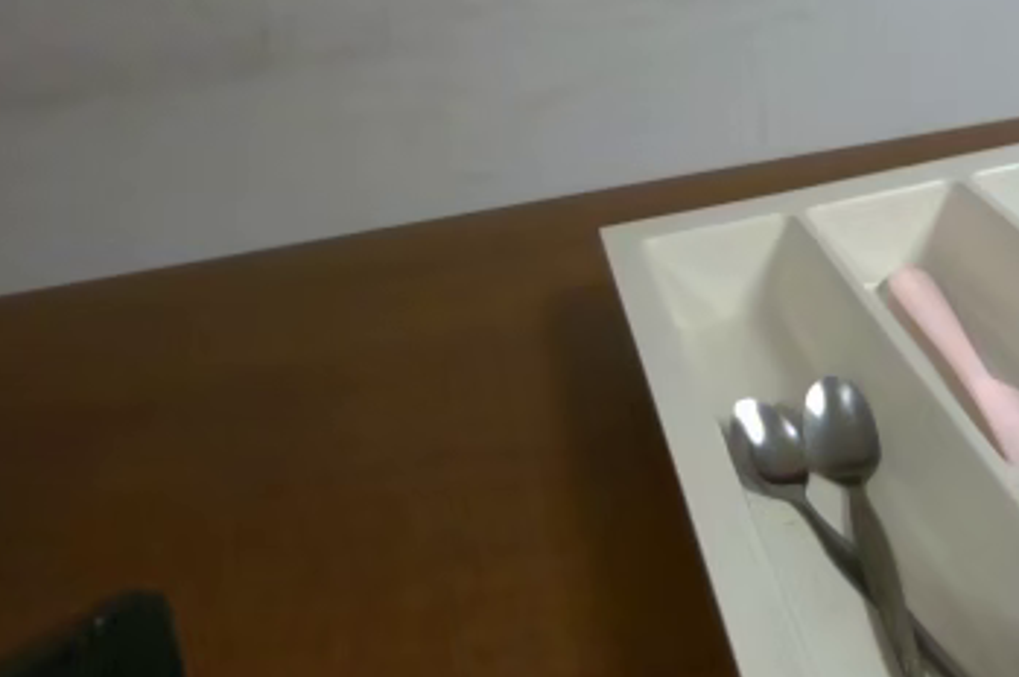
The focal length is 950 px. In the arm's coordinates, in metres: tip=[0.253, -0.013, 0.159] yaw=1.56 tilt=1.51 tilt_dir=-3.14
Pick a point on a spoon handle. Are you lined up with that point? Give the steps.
Spoon handle: at (874, 544)
Going straight down, the gripper lands: below the image
Offset right in the image: about 0.060 m
Offset up in the image: about 0.173 m
Image right, in the arm's axes = (cos(yaw), sin(yaw)) = (cos(1.56), sin(1.56)) = (0.011, 1.000)
Image up, in the arm's axes = (-sin(yaw), cos(yaw)) = (-1.000, 0.011)
Move = offset right * image right + offset up * image up = 0.060 * (0.011, 1.000) + 0.173 * (-1.000, 0.011) = (-0.172, 0.062) m
Goal = tip + move = (0.253, -0.013) + (-0.172, 0.062) = (0.081, 0.049) m
Length of the move = sqrt((-0.172)^2 + 0.062^2) = 0.183 m
Lined up (within 0.02 m)? 0.183 >= 0.02, so no
